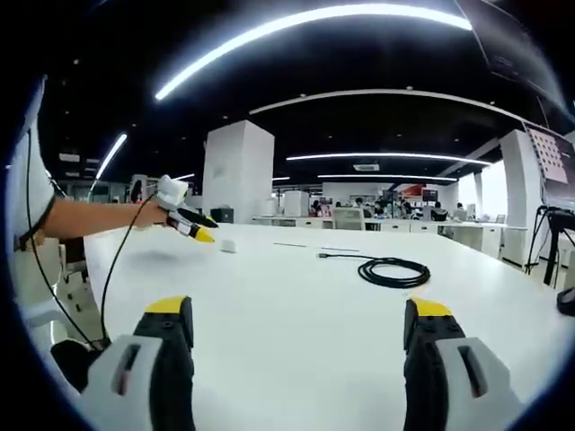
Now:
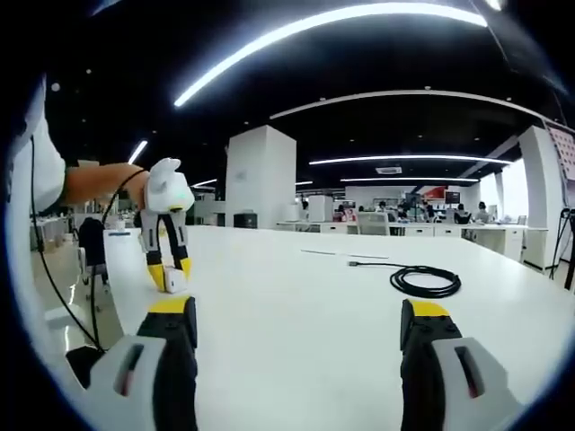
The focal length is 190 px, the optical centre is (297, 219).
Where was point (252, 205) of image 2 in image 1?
[229, 200]
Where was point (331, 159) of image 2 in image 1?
[309, 155]
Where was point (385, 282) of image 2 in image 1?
[354, 273]
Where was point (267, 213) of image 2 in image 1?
[243, 208]
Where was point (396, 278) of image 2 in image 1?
[364, 269]
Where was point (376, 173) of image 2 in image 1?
[354, 170]
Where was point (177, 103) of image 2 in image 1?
[159, 96]
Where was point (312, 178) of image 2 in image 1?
[289, 173]
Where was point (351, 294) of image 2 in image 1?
[318, 283]
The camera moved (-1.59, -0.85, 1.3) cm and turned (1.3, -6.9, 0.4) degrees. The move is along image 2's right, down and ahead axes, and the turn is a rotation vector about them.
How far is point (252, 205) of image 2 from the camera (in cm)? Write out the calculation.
Same point in image 1: (229, 200)
Lens distortion: small
Without the rotation = (229, 200) rotated by (-1.3, 6.9, -0.4) degrees = (254, 205)
Shift in x = 254 - 252 = 2 px, too small to triangulate
Estimated depth ≈ 338.1 cm
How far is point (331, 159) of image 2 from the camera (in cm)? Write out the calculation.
Same point in image 1: (309, 155)
Lens distortion: small
Without the rotation = (309, 155) rotated by (-1.3, 6.9, -0.4) degrees = (332, 159)
Shift in x = 332 - 331 = 1 px, too small to triangulate
Estimated depth ≈ 495.2 cm
